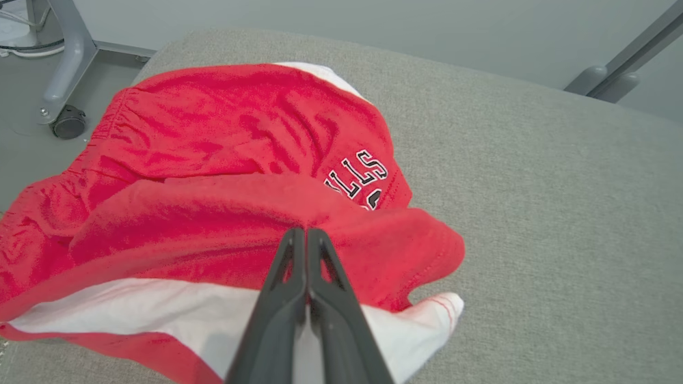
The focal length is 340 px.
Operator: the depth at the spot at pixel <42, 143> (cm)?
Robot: 60.2 centimetres from the camera.
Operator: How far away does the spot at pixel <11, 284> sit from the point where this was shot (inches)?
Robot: 6.8 inches, roughly.
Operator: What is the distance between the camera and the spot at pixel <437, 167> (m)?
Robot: 0.266 metres, roughly.
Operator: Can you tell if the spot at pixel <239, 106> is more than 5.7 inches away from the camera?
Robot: yep
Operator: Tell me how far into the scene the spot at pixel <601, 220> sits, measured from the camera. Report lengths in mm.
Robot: Close to 270 millimetres.
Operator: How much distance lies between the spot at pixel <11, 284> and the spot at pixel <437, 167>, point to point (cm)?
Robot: Approximately 29.1 centimetres.
